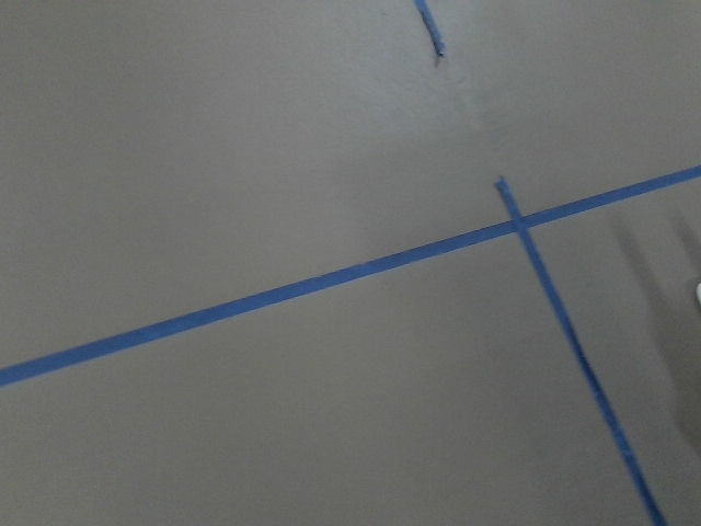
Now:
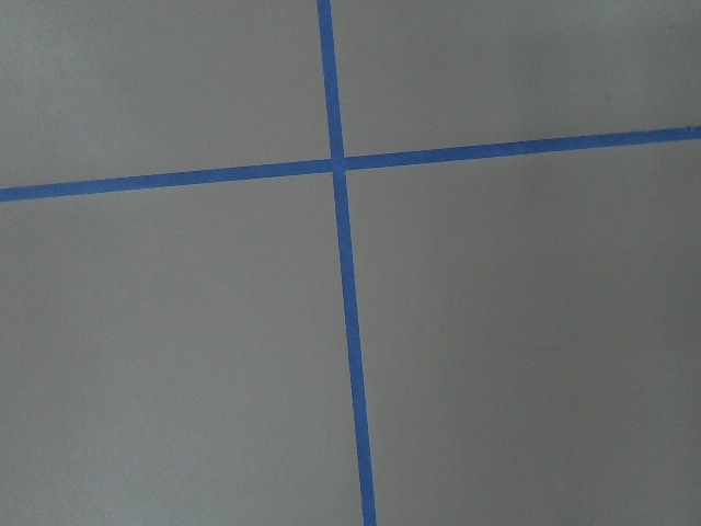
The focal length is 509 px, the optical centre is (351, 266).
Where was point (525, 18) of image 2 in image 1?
[160, 185]
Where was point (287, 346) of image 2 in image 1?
out of view
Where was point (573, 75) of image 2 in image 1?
[225, 234]
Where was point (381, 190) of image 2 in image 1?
[3, 415]
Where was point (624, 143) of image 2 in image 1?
[298, 294]
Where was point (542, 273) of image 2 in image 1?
[236, 467]
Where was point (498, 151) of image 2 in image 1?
[154, 334]
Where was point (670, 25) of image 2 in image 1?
[316, 170]
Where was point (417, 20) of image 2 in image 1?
[30, 206]
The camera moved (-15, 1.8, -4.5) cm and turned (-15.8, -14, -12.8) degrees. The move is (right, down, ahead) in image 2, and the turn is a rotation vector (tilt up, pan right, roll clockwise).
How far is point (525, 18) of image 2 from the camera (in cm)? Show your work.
Same point in image 1: (160, 185)
Lens distortion: small
With the camera's turn undone = (160, 185) rotated by (15.8, 14, 12.8) degrees = (320, 11)
Shift in x = 320 - 525 = -205 px
Pixels from centre = 320 - 351 = -31 px
Depth = (focal length * move right - pixels from centre * move ahead) / shift = (509 * (-15) - (-31) * (-4.5)) / (-205) = (-7635 - 139.5) / (-205) = -7774.5 / (-205) = 37.9 cm
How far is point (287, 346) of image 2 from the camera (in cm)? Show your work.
Same point in image 1: out of view, so can't triangulate
Estimated depth ~ 38.8 cm
